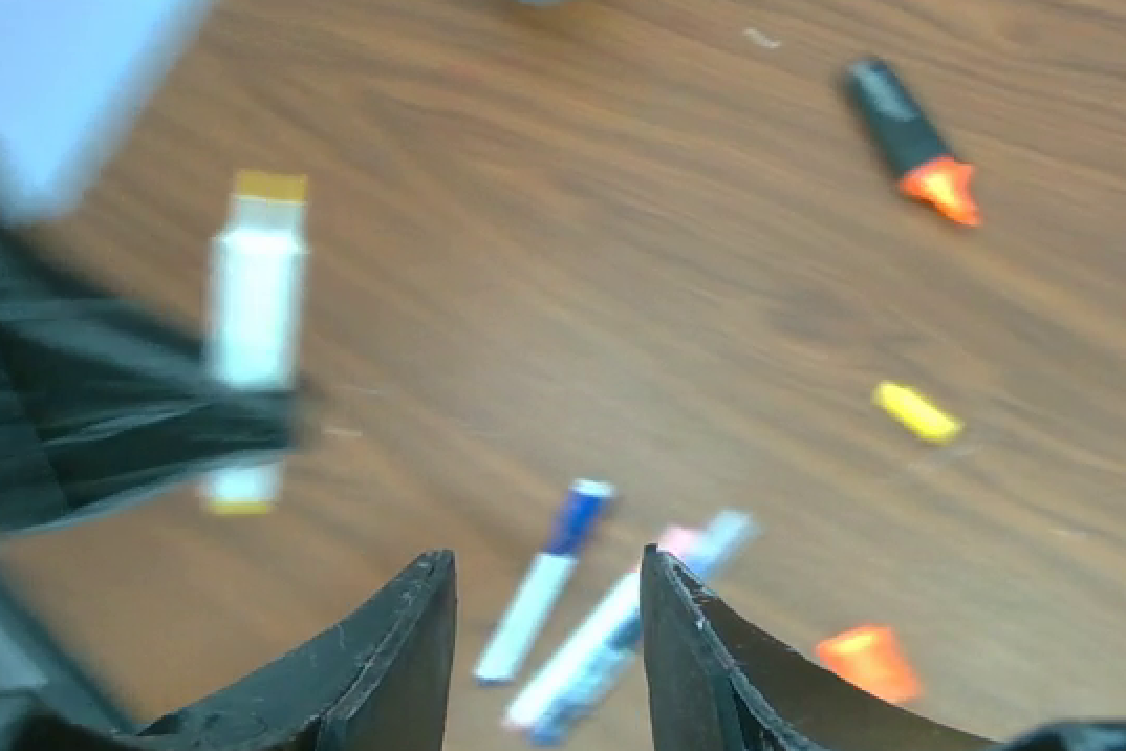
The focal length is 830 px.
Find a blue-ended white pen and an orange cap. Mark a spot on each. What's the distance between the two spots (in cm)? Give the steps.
Blue-ended white pen: pixel (518, 628), depth ≈ 39.3 cm
Orange cap: pixel (942, 181), depth ≈ 37.1 cm
Difference across the image ≈ 28.2 cm
Depth difference = 39.3 - 37.1 = 2.2 cm
Straight-line distance = sqrt(difference across the image^2 + depth difference^2) = sqrt(28.2^2 + 2.2^2) = 28.3 cm
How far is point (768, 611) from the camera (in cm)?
36.7
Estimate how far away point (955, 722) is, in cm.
33.6
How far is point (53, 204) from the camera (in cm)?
56.5
